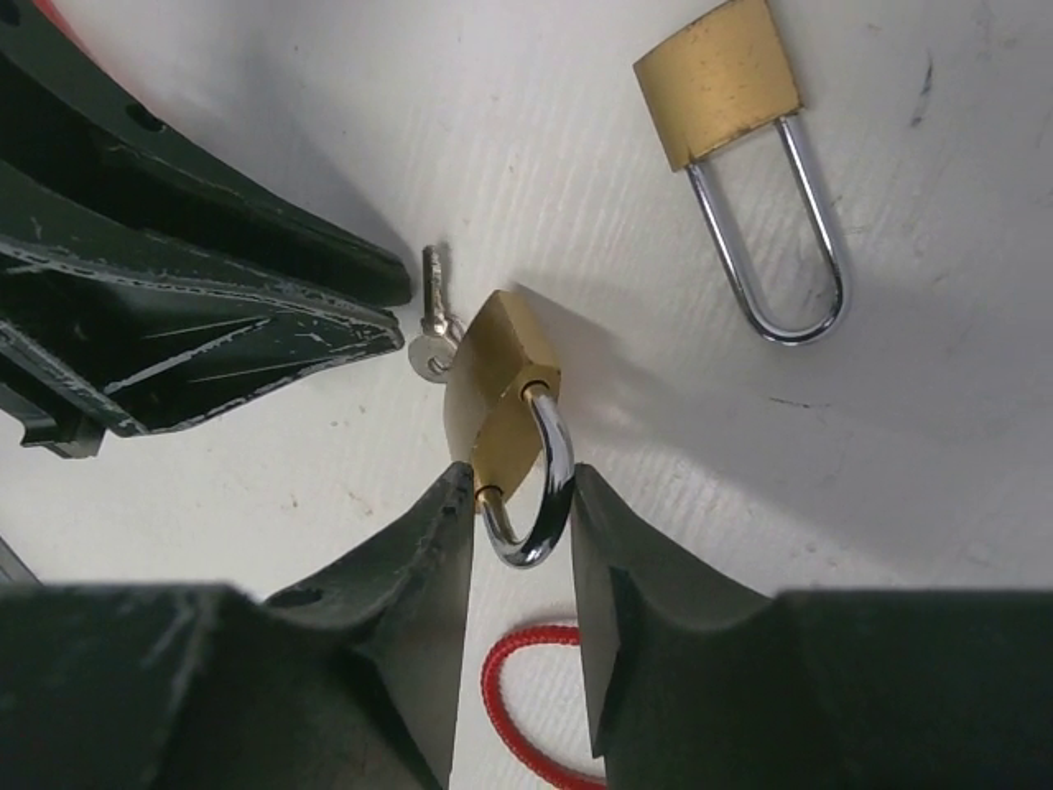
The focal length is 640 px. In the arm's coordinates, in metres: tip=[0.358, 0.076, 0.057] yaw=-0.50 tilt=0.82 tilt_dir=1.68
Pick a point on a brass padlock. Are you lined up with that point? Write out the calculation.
Brass padlock: pixel (502, 418)
Where the gripper would land, going straight down: (594, 434)
Error right in the image ≈ -0.008 m
Error up in the image ≈ 0.011 m
Image right, in the arm's axes = (cos(yaw), sin(yaw)) = (cos(-0.50), sin(-0.50)) = (0.878, -0.479)
Image up, in the arm's axes = (-sin(yaw), cos(yaw)) = (0.479, 0.878)
Move = error right × image right + error up × image up = -0.008 × (0.878, -0.479) + 0.011 × (0.479, 0.878) = (-0.002, 0.013) m
New position = tip + move = (0.358, 0.076) + (-0.002, 0.013) = (0.356, 0.089) m
Distance to move = √((-0.002)² + 0.013²) = 0.013 m
Lined up (within 0.02 m)? 0.013 < 0.02, so yes
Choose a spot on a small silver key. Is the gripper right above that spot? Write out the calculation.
Small silver key: pixel (433, 353)
Where the gripper would land, going straight down: (594, 434)
Error right in the image ≈ -0.057 m
Error up in the image ≈ 0.018 m
Image right, in the arm's axes = (cos(yaw), sin(yaw)) = (cos(-0.50), sin(-0.50)) = (0.878, -0.479)
Image up, in the arm's axes = (-sin(yaw), cos(yaw)) = (0.479, 0.878)
Move = error right × image right + error up × image up = -0.057 × (0.878, -0.479) + 0.018 × (0.479, 0.878) = (-0.041, 0.043) m
New position = tip + move = (0.358, 0.076) + (-0.041, 0.043) = (0.317, 0.119) m
Distance to move = √((-0.041)² + 0.043²) = 0.059 m
Lined up (within 0.02 m)? 0.059 ≥ 0.02, so no
